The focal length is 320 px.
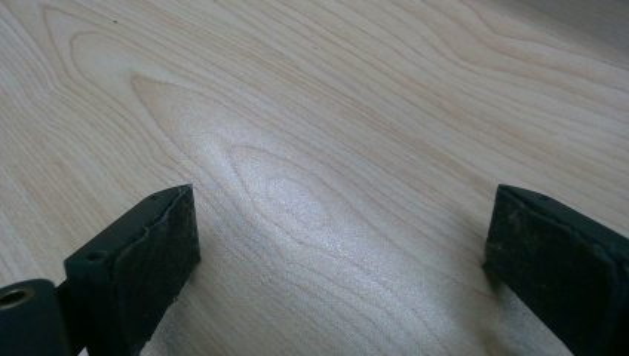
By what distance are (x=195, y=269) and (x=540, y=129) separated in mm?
129

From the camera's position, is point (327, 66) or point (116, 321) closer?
point (116, 321)

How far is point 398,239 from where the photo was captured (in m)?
0.099

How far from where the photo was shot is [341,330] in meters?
0.088

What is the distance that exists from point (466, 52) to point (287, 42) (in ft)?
0.254

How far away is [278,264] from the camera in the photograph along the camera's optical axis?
3.78 inches

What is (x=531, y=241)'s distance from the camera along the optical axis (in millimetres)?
69

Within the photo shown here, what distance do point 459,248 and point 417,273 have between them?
0.016 metres

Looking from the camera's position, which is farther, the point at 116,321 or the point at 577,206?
the point at 577,206

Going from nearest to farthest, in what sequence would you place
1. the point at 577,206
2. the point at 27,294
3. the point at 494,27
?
the point at 27,294 → the point at 577,206 → the point at 494,27

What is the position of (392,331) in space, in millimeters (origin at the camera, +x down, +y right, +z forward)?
(42, 21, 87)

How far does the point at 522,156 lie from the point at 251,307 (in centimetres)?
10.4

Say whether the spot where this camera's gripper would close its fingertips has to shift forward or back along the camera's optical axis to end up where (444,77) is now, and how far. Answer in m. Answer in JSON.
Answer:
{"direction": "forward", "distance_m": 0.018}

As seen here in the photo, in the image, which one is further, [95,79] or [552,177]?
[95,79]

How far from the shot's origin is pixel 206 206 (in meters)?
0.105

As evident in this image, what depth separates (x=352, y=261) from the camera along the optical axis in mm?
96

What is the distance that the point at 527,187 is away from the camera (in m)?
0.107

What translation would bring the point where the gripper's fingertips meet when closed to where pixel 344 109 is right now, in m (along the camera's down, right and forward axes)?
(-0.033, 0.003, 0.011)

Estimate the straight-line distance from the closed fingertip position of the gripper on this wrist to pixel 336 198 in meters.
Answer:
0.007

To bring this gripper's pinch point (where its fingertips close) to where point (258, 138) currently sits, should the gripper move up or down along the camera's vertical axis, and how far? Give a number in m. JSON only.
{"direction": "up", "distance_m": 0.021}

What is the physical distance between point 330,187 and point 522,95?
0.086m

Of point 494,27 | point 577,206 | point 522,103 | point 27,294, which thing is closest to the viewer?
point 27,294

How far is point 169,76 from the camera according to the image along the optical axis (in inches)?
5.22

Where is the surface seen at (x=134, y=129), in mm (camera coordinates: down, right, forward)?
(-18, -67, 120)

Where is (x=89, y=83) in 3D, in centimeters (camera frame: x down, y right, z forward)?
(-3.8, -9.2, 13.1)

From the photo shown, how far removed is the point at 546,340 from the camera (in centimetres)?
8.6
